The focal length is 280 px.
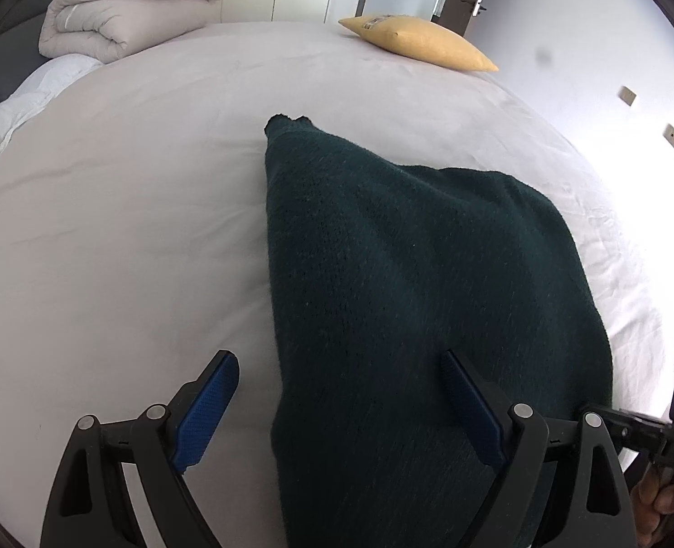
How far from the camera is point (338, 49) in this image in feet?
1.848

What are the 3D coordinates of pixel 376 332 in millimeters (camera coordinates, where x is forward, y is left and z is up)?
(107, -15, -23)

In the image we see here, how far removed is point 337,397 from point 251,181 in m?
0.194

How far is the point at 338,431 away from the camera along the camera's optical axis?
90 millimetres

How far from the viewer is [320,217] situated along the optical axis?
13.4 cm

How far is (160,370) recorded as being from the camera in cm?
13.3

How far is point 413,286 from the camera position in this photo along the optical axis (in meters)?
0.126

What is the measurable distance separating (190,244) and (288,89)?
0.303 m

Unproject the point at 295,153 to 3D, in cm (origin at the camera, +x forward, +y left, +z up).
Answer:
(16.7, 2.7, 7.6)

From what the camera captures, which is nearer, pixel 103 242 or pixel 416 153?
pixel 103 242

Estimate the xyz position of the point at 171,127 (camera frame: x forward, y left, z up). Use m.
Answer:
(0.264, 0.198, 0.179)

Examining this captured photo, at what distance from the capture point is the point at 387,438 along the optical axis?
0.090 meters

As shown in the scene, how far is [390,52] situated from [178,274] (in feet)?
2.803

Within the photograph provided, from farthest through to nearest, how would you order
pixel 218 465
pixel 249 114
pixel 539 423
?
1. pixel 249 114
2. pixel 218 465
3. pixel 539 423

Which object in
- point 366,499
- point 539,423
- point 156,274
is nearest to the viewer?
point 539,423

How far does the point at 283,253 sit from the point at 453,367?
89 mm

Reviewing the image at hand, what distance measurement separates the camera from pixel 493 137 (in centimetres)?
39.2

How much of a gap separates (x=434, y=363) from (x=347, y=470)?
55 mm

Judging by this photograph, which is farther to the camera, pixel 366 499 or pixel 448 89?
pixel 448 89

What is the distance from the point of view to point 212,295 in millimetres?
165

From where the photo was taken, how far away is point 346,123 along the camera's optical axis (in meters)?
0.307

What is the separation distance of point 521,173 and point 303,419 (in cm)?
43.2

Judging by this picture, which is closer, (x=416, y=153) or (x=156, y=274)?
(x=156, y=274)
